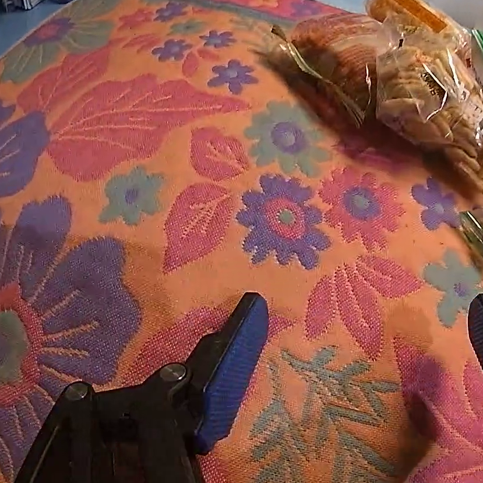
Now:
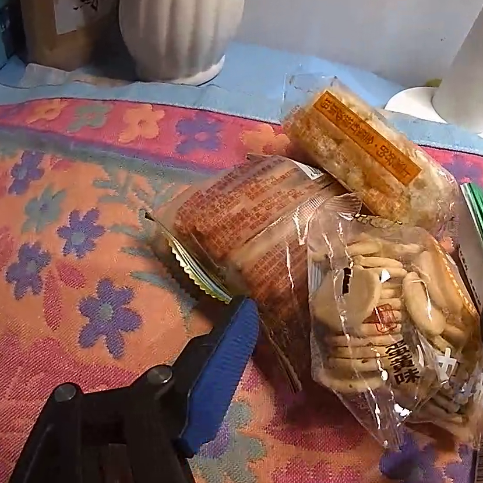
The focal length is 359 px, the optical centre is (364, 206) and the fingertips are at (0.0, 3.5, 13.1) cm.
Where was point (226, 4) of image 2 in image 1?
out of view
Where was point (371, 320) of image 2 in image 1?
[416, 59]
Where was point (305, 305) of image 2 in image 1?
[374, 73]
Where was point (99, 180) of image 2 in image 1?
[234, 20]
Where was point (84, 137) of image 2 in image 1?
out of view
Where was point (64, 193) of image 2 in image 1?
[204, 22]
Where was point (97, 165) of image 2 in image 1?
[231, 14]
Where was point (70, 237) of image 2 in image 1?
[209, 40]
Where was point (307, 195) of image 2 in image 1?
[380, 25]
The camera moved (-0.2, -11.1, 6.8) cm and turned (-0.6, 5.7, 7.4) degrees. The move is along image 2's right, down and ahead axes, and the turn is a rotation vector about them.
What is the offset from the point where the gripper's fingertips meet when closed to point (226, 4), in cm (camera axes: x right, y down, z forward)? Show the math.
In image 1: out of view, so can't triangulate
Depth: about 19.5 cm
Right of the camera: about -9.0 cm
Down from the camera: about -13.2 cm
Offset = (right, down, depth) - fingertips = (-9.0, -13.2, 19.5) - (0.0, 3.5, 13.1) = (-9.0, -16.7, 6.4) cm
Between the fingers? no
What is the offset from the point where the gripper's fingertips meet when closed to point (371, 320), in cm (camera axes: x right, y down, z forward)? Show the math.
In image 1: (416, 59)
Lens distortion: noticeable, but triangulation still works here
Corrected for the turn = (416, 59) rotated by (0.6, -5.7, -7.4) degrees = (361, 52)
Disparity in y = 52 - 320 = -268 px
Pixels from centre = 52 - 206 = -154 px
Depth = (focal length * move down - pixels from centre * move ahead) / disparity = (359 * (-11.1) - (-154) * 6.8) / (-268) = (-3984.9 - (-1047.2)) / (-268) = -2937.7 / (-268) = 11.0 cm
Right of the camera = (x - centre x) * depth / focal length = (371 - 364) * 11.0 / 359 = 0.2 cm
Down from the camera = (y - centre y) * depth / focal length = (320 - 206) * 11.0 / 359 = 3.5 cm
Offset = (right, down, depth) - fingertips = (0.2, 3.5, 11.0) - (0.0, 3.5, 13.1) = (0.2, 0.0, -2.1) cm
Between the fingers? yes
